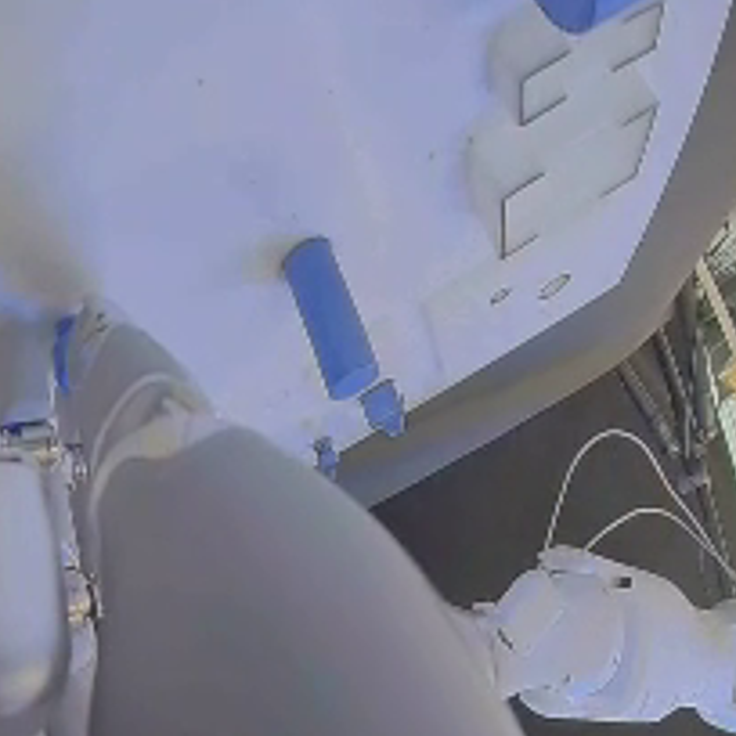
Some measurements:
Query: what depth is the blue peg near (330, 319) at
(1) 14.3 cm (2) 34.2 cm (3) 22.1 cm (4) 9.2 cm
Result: 1
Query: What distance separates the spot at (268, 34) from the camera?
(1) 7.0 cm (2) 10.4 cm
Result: 2
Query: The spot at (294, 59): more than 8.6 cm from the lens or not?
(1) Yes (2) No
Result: 1
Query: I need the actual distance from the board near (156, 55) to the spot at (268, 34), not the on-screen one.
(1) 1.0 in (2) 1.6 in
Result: 1
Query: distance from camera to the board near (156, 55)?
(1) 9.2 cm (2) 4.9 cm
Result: 1
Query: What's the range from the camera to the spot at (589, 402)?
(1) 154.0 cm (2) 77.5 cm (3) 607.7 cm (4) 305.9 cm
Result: 2
